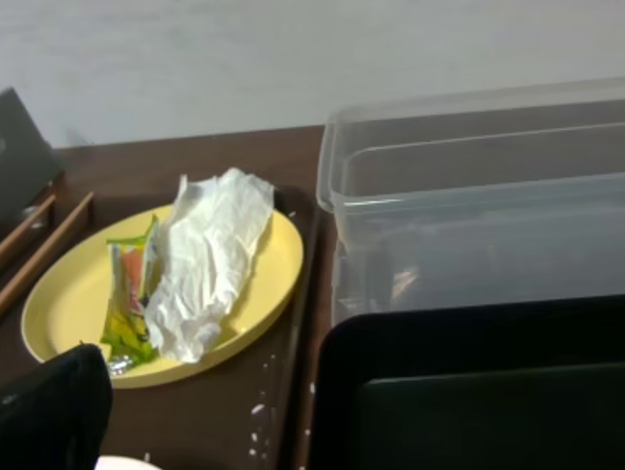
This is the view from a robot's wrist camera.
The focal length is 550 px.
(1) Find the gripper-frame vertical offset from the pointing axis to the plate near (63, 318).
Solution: Down 155 mm
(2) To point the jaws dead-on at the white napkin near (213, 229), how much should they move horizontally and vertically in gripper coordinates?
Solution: Left 115 mm and down 114 mm
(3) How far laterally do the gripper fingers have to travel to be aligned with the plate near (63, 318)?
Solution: Left 208 mm
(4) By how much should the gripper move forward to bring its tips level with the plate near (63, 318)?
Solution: 224 mm
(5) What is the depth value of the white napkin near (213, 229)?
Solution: 394 mm
